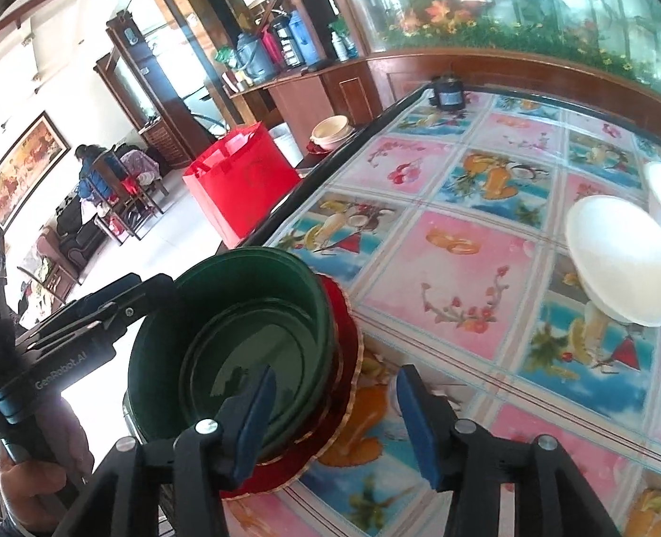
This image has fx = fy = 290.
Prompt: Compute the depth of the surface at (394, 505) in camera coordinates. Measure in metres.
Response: Close to 0.138 metres.

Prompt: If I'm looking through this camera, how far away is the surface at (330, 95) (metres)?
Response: Roughly 1.275 metres from the viewpoint.

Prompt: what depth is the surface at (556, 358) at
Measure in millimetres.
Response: Roughly 158 millimetres.

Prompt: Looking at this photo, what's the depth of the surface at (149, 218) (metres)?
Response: I'd estimate 2.804 metres.

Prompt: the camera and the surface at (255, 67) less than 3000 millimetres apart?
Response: Yes.

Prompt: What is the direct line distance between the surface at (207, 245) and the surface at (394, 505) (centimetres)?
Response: It comes to 195.1 centimetres.

